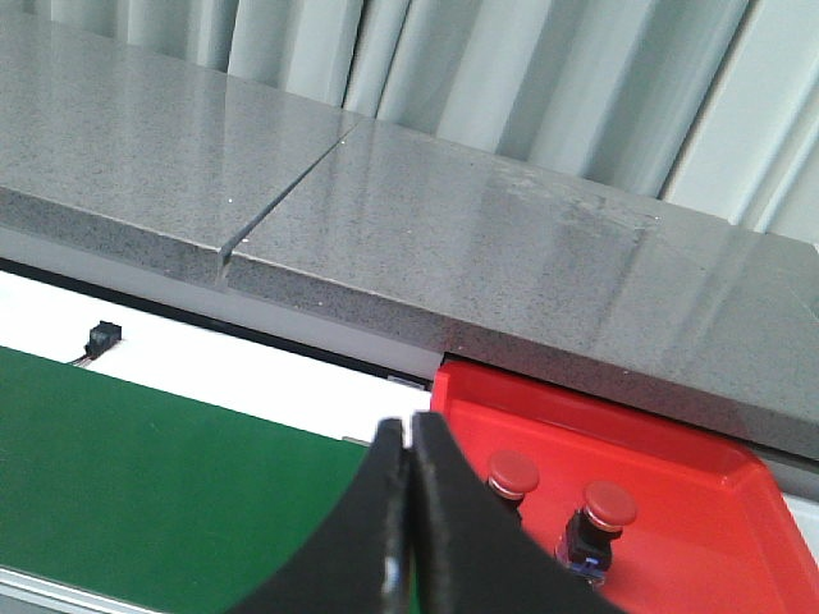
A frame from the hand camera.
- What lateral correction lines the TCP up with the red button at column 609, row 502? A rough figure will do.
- 134 millimetres right.
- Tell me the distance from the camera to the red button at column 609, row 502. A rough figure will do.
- 431 millimetres.
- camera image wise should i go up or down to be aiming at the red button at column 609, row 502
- Down.
